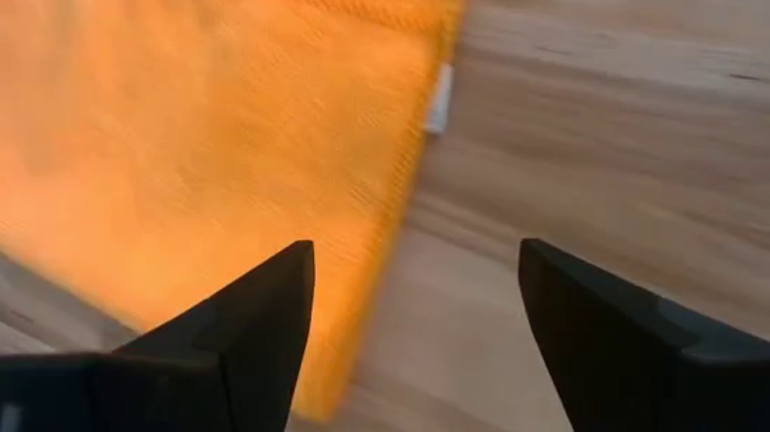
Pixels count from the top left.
[request] Can you say whether the gripper must move left to come in line with the orange towel near (178,73), which is not moving? True or false?
[reply] True.
[request] Answer right or left: where is the orange towel near (178,73) relative to the white tag near (436,118) in the photo?
[reply] Left.
[request] Is 0.2 m forward too far, in the sense that the gripper's fingertips would go past the orange towel near (178,73)? True or false?
[reply] True.
